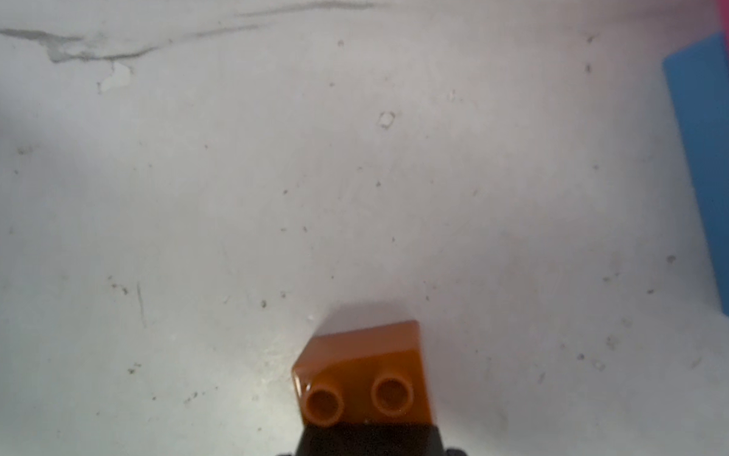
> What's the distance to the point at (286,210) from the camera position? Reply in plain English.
Its depth is about 4.0 in.
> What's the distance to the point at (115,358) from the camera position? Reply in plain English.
Its depth is about 4.4 in.
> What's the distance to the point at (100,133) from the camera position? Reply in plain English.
Its depth is about 4.1 in.
